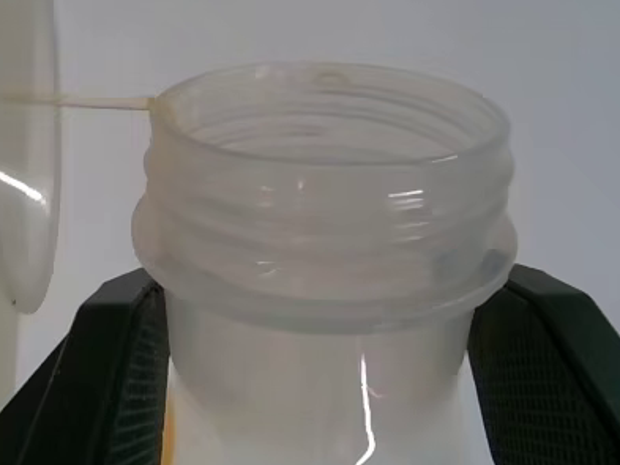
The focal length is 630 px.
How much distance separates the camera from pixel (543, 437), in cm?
Its depth is about 7 centimetres.
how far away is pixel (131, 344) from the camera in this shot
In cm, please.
Looks like 7 centimetres.
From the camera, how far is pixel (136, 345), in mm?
Roughly 70 millimetres.
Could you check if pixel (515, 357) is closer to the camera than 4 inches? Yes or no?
Yes.
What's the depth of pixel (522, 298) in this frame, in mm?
The depth is 80 millimetres.
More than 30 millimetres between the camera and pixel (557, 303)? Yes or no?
Yes.
